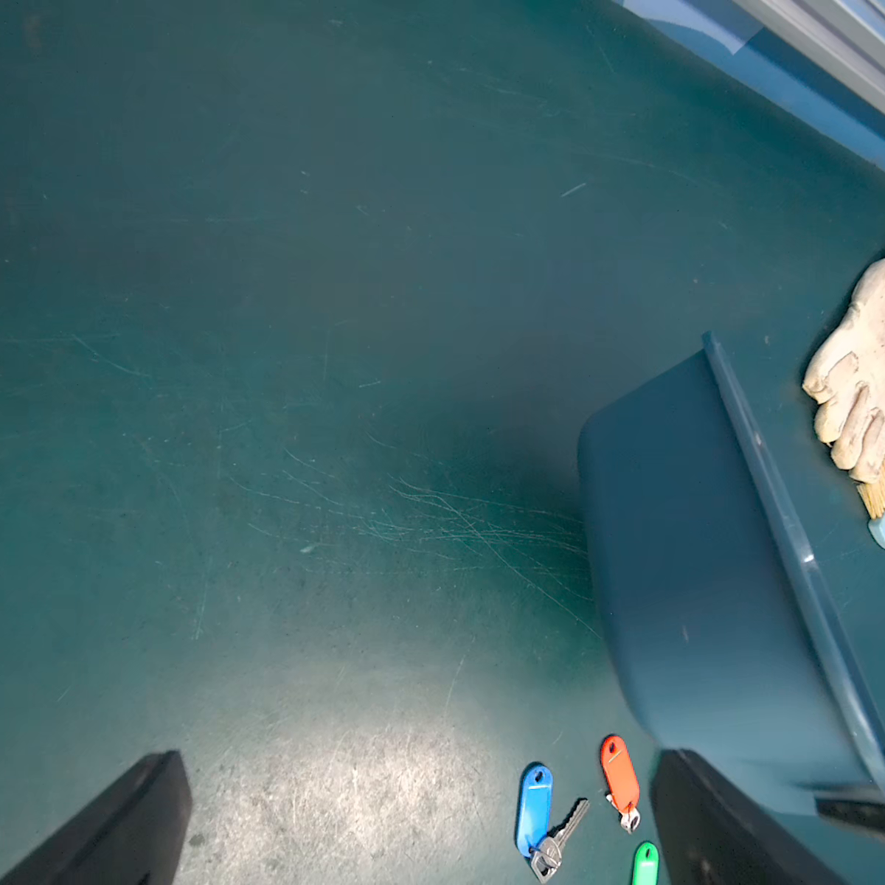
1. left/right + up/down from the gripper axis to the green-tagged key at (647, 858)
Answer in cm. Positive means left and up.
[-15.3, -28.5]
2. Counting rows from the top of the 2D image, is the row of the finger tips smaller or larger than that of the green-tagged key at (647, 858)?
smaller
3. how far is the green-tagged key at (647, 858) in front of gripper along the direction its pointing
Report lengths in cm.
12.4
